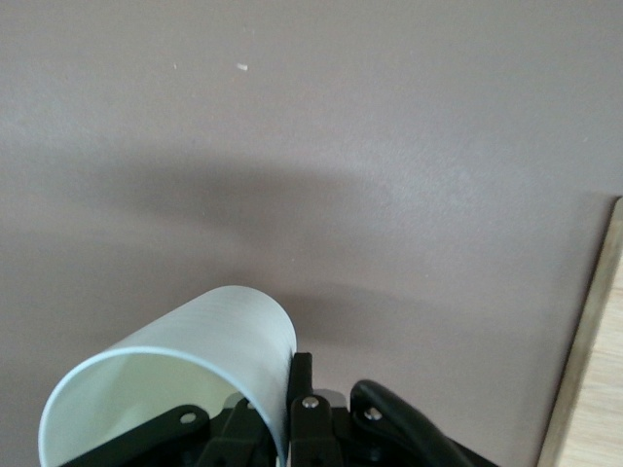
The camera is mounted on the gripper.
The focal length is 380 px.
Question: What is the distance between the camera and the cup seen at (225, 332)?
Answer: About 122mm

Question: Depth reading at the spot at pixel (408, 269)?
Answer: About 223mm

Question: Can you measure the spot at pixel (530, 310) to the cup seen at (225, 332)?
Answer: About 188mm

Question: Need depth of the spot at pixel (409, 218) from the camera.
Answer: About 220mm

